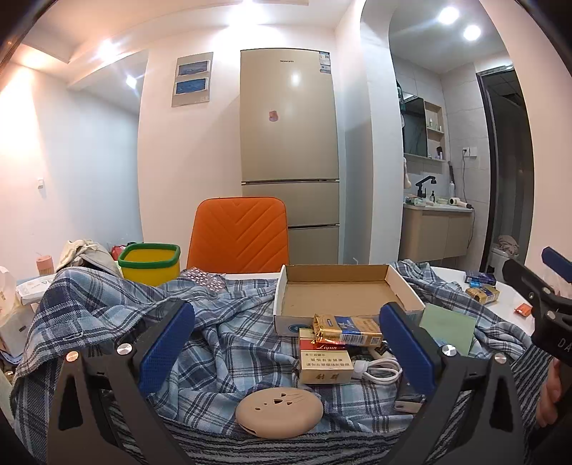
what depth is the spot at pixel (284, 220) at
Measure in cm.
70.9 cm
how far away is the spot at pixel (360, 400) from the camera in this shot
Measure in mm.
184 mm
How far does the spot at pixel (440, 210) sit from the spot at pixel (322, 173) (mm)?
975 mm
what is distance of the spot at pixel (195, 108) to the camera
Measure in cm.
138.5 cm
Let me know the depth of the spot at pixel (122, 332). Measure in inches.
5.4 in
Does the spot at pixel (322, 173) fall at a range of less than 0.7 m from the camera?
no
